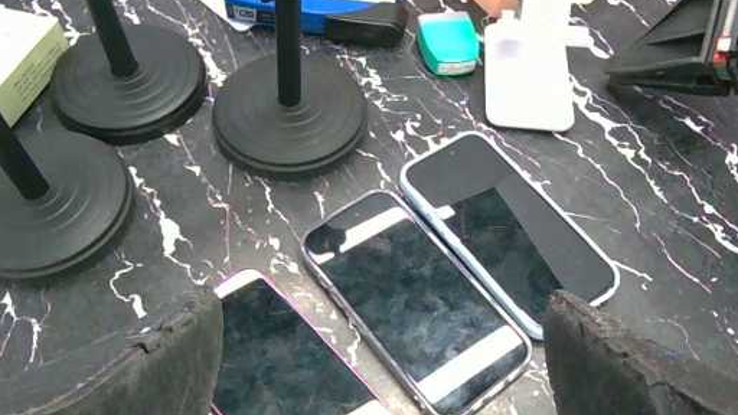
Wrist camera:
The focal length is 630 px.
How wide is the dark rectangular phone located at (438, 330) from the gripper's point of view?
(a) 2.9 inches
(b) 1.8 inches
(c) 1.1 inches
a
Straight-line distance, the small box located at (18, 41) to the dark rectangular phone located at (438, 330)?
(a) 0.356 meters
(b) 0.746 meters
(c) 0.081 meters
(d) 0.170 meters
a
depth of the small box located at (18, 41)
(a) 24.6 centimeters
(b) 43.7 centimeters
b
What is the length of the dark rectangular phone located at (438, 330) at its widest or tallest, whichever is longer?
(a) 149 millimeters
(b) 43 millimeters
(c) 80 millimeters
a
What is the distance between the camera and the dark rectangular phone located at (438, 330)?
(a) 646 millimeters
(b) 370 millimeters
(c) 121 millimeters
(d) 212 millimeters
b
